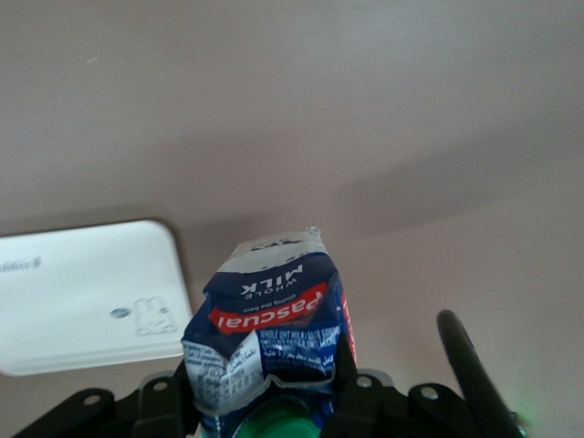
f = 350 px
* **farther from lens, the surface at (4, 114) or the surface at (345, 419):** the surface at (4, 114)
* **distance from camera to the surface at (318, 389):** 11.5 cm
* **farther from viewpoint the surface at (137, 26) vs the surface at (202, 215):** the surface at (202, 215)
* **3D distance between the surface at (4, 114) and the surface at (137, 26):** 19.5 cm
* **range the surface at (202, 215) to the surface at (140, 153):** 10.9 cm
